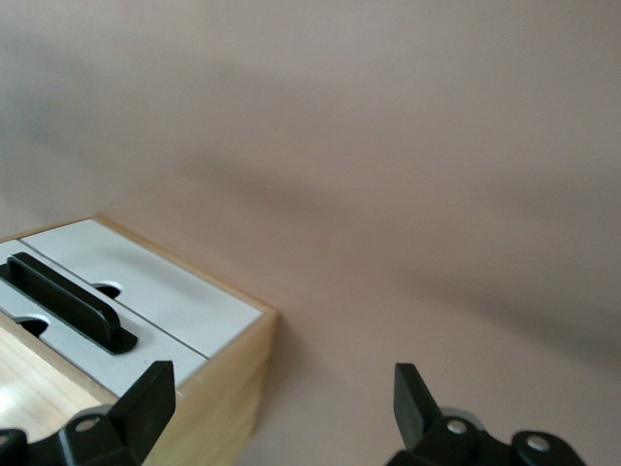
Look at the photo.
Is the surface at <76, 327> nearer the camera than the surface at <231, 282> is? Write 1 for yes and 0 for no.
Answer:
1
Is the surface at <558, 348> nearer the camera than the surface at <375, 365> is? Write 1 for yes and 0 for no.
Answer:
1
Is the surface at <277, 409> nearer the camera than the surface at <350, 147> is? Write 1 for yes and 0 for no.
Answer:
0
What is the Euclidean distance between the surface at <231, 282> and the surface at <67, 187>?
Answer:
roughly 331 mm
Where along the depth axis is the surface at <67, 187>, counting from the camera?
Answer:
The camera is 589 mm from the surface at <67, 187>.
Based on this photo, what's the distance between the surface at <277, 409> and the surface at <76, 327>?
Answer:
It comes to 285 mm.
